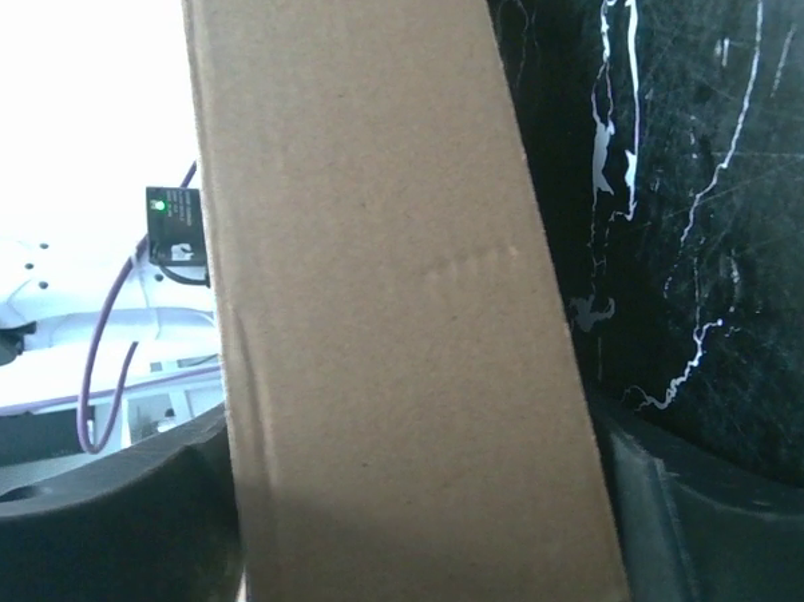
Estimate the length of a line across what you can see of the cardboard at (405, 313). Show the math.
Actual span ≈ 5.4 cm
Edge pixels: (222, 334), (559, 296)
Span in the image = sqrt((559 - 222)^2 + (334 - 296)^2) = 339 px
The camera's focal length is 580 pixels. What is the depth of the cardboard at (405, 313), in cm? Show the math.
Distance = focal length * actual span / span in the image = 580 * 5.4 / 339 = 9.2 cm
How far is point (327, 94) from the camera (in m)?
0.099
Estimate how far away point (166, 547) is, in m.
0.096
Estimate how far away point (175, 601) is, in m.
0.099
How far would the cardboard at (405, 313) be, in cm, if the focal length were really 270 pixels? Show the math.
Distance = focal length * actual span / span in the image = 270 * 5.4 / 339 = 4.3 cm
